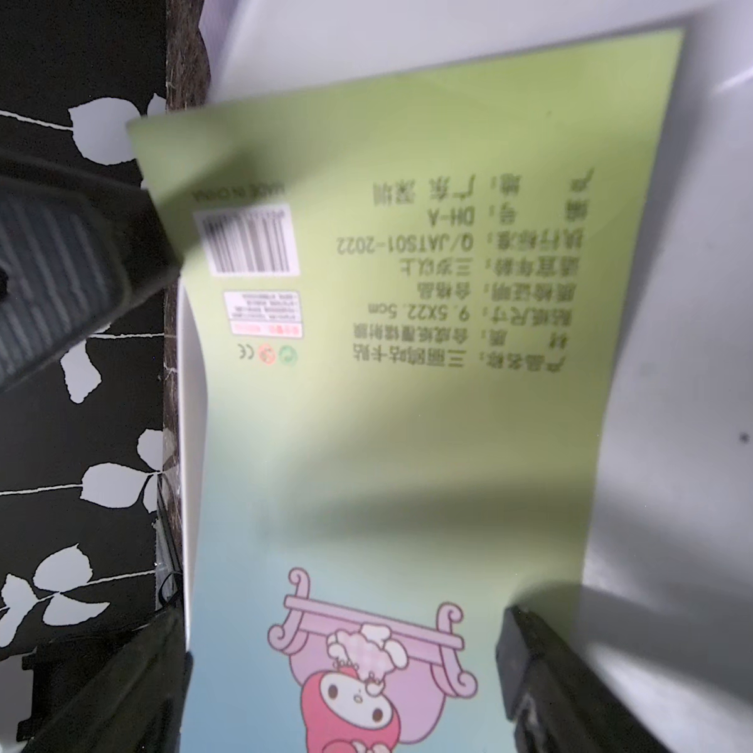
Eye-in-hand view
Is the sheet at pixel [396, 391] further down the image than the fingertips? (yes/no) no
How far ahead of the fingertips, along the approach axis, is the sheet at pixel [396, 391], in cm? 1.0 centimeters
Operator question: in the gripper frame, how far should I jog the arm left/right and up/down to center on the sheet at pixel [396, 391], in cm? 1.0 centimeters to the right; 5.1 centimeters up
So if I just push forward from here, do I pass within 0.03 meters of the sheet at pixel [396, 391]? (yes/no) no
